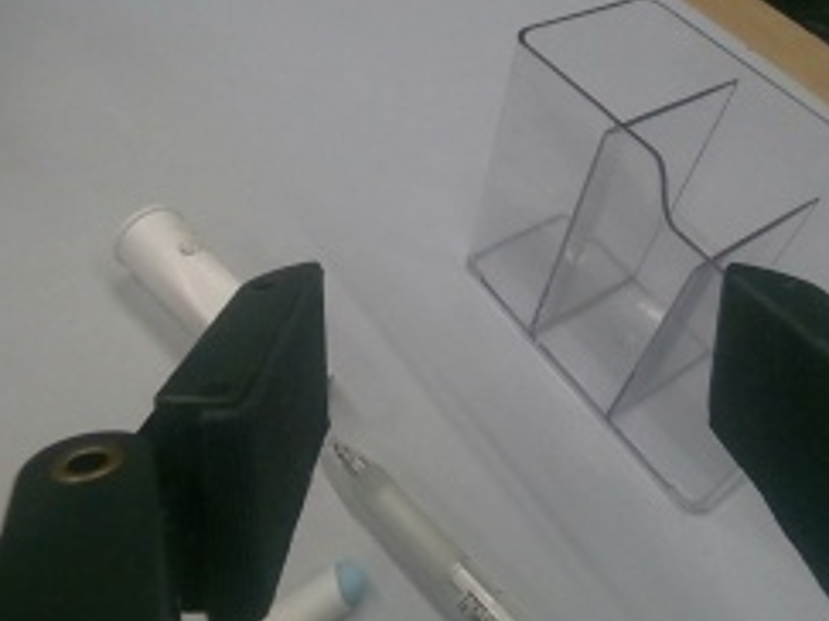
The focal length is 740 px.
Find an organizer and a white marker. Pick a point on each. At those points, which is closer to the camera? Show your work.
Organizer: at (670, 254), depth ≈ 19.5 cm
White marker: at (175, 257), depth ≈ 24.0 cm
Compare the depths: 19.5 < 24.0
Answer: organizer
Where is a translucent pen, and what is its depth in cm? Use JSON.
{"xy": [434, 540], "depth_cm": 21.2}
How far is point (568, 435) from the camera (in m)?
0.248
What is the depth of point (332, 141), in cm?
32.7
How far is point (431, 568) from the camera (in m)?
0.208
